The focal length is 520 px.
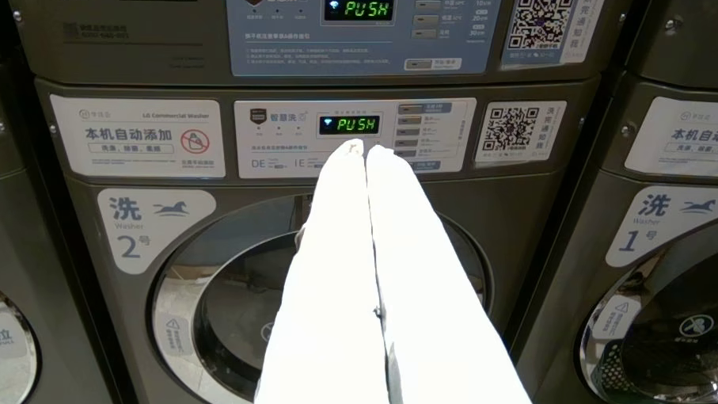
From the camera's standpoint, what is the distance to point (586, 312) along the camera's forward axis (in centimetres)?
87.2

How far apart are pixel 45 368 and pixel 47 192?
0.343 m

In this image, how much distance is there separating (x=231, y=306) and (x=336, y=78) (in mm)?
408

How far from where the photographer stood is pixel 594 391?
997 mm

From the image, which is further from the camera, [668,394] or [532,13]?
[668,394]

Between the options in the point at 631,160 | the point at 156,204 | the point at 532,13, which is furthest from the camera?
the point at 631,160

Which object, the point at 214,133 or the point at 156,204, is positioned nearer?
the point at 214,133

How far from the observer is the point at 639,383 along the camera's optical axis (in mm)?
988

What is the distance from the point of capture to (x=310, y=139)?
60.8 cm

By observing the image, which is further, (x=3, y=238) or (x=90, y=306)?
(x=90, y=306)

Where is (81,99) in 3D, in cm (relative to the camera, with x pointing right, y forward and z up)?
(-30.4, 54.6, 11.2)

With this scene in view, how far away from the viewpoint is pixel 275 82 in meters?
0.557

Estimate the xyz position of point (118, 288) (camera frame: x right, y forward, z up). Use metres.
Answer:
(-0.350, 0.730, -0.126)

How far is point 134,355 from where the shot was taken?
83.2 cm

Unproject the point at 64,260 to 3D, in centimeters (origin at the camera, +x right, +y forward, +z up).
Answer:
(-43.3, 73.2, -8.6)

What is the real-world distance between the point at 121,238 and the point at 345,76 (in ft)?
1.208

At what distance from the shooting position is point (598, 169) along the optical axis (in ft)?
2.410

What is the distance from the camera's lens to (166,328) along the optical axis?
78.3 cm

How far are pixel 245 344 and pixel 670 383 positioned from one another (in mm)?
780

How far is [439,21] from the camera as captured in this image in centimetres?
54.6

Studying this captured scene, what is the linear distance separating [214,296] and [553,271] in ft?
1.753

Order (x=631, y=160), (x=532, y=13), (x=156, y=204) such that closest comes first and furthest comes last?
(x=532, y=13) → (x=156, y=204) → (x=631, y=160)

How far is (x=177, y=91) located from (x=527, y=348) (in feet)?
2.465
